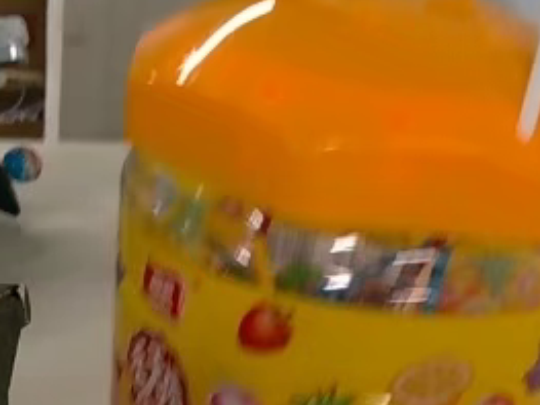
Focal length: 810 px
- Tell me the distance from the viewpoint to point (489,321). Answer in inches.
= 7
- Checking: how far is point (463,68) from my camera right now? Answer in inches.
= 7
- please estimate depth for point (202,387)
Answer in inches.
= 8
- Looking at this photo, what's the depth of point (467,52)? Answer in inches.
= 8
